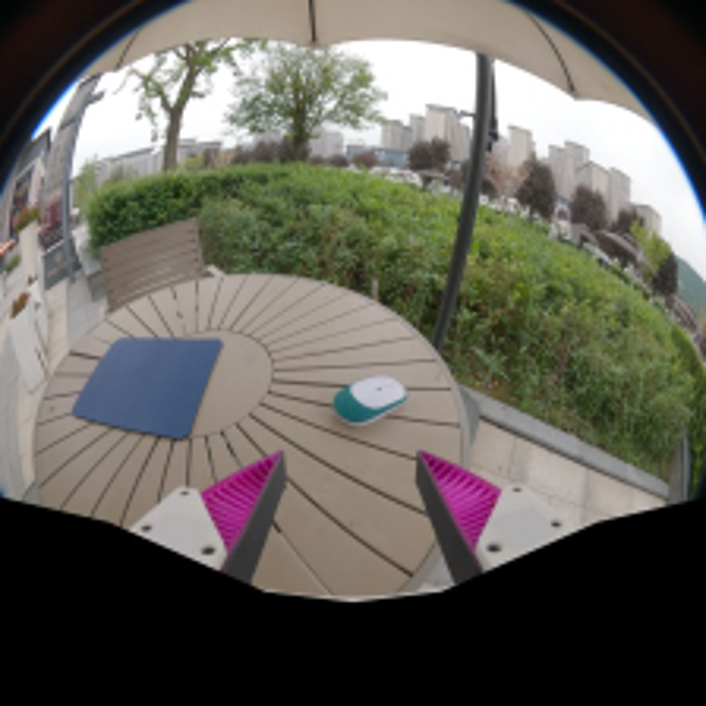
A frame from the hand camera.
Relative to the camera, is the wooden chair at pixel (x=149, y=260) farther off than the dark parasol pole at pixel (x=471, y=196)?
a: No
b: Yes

b: Yes

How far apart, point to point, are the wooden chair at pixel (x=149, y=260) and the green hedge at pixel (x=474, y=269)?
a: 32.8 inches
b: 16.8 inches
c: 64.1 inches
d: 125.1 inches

c: 64.1 inches

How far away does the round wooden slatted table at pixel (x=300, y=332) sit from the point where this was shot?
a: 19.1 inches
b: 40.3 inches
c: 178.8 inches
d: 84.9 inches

a: 19.1 inches

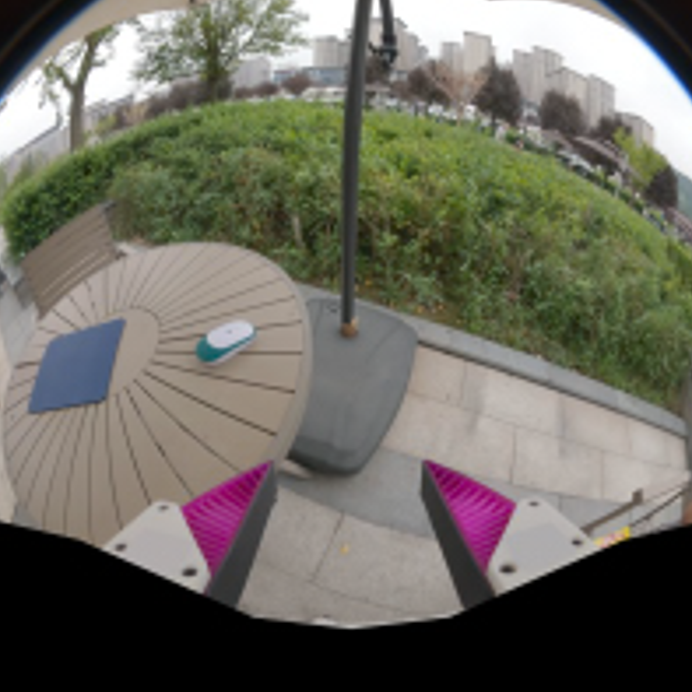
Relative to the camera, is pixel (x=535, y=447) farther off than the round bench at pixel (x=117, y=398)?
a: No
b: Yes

b: Yes

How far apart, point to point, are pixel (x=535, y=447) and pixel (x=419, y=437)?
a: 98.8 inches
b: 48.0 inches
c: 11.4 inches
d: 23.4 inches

d: 23.4 inches

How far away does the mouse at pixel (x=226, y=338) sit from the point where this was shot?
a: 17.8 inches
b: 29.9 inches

a: 17.8 inches

